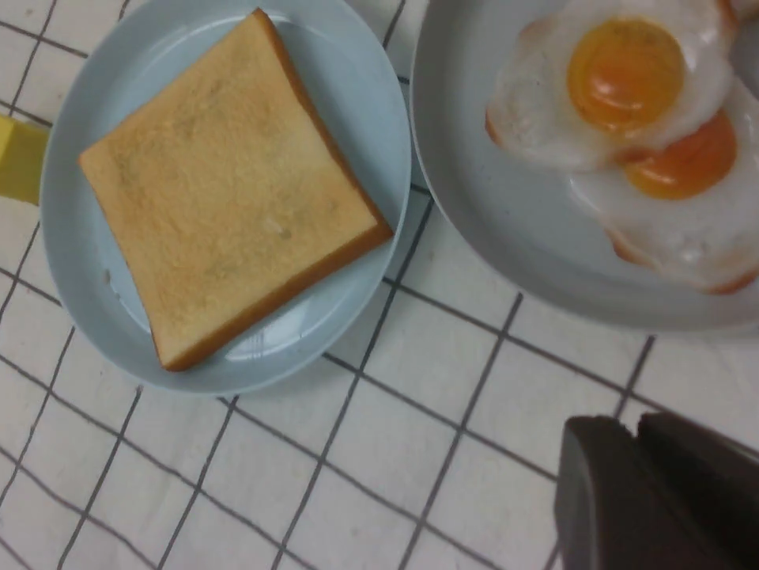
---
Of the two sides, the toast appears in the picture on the left.
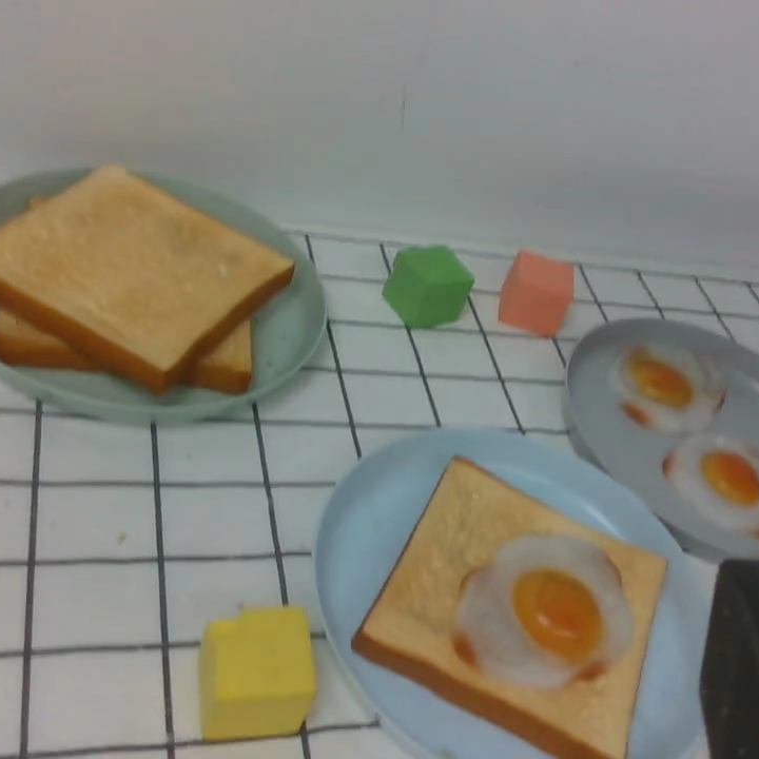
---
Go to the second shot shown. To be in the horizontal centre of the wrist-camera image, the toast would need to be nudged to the left.
